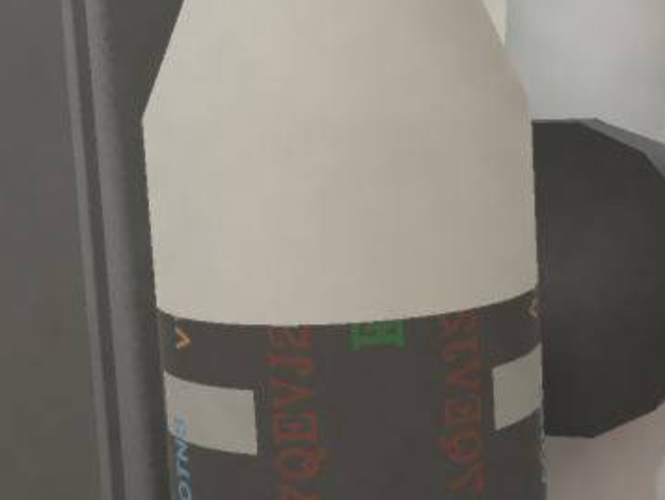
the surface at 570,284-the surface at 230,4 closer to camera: the surface at 230,4
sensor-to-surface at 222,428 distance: 0.277 meters
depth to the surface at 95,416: 0.430 meters
